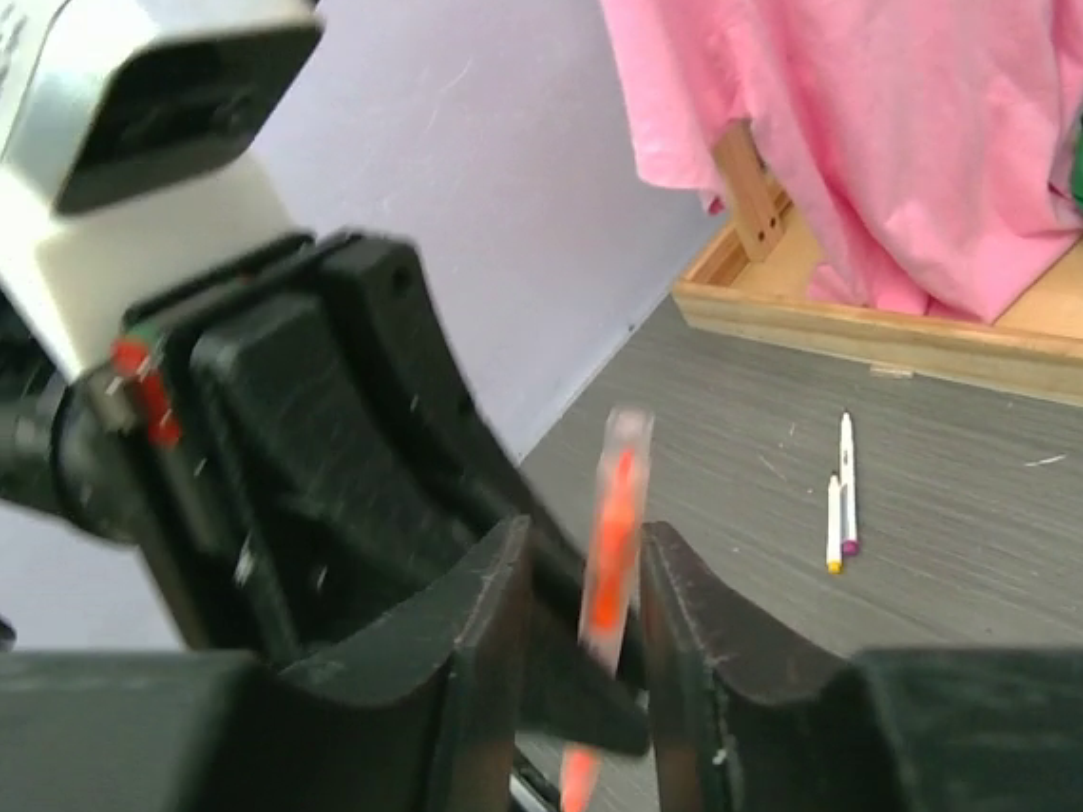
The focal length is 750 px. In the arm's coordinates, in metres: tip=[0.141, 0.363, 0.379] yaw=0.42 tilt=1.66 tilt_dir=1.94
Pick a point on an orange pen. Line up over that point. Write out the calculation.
Orange pen: at (610, 579)
Where the gripper would land: (592, 546)
Gap right in the picture ≈ 0.002 m
Gap up in the picture ≈ -0.005 m
Picture right, in the arm's axes = (cos(yaw), sin(yaw)) = (cos(0.42), sin(0.42)) = (0.913, 0.408)
Picture up, in the arm's axes = (-sin(yaw), cos(yaw)) = (-0.408, 0.913)
Move = gap right × picture right + gap up × picture up = 0.002 × (0.913, 0.408) + (-0.005) × (-0.408, 0.913) = (0.004, -0.004) m
New position = tip + move = (0.141, 0.363) + (0.004, -0.004) = (0.145, 0.359) m
Length of the move = √(0.004² + (-0.004)²) = 0.006 m
Lined up already (within 0.02 m)? 0.006 < 0.02, so yes
